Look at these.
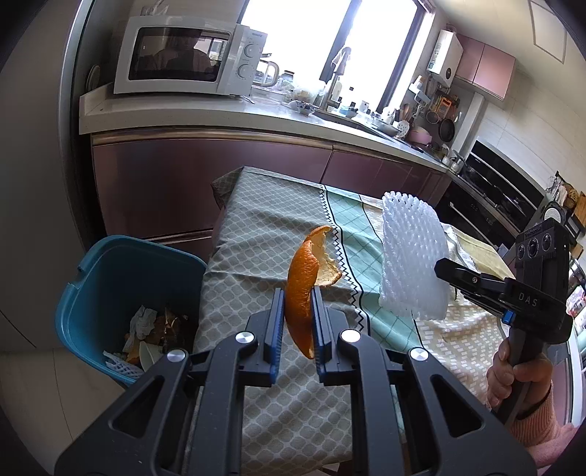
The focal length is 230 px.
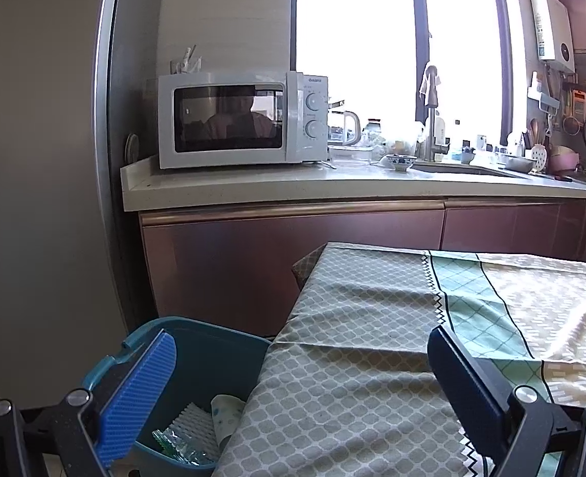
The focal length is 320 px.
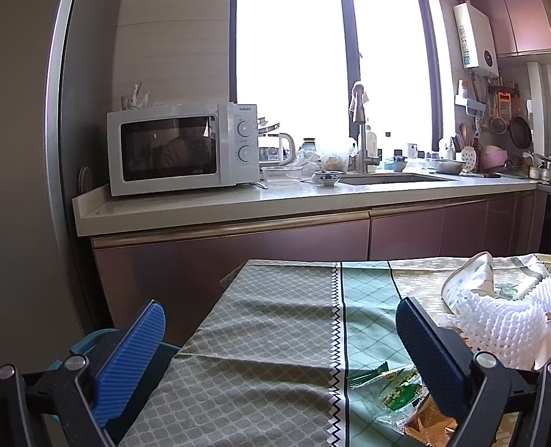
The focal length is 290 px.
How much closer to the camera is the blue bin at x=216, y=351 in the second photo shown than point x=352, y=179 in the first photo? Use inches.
20.7 inches
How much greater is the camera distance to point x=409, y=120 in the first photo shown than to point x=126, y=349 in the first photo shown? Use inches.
approximately 53.0 inches
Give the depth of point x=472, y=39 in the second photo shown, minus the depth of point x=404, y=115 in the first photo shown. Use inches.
-8.9 inches
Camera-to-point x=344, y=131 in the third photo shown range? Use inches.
approximately 58.3 inches
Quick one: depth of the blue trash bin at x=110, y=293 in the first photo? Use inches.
approximately 10.3 inches
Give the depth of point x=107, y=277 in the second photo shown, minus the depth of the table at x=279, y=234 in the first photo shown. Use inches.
8.1 inches
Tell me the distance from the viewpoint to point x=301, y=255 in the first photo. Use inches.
approximately 5.2 inches
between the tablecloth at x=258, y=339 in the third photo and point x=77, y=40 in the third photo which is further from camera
point x=77, y=40 in the third photo
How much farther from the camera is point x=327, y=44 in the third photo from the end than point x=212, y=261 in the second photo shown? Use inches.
14.5 inches
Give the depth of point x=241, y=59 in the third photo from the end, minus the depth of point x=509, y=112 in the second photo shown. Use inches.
-39.3 inches
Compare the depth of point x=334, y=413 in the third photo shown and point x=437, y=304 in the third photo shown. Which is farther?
point x=437, y=304 in the third photo shown
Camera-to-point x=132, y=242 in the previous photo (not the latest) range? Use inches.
approximately 24.5 inches
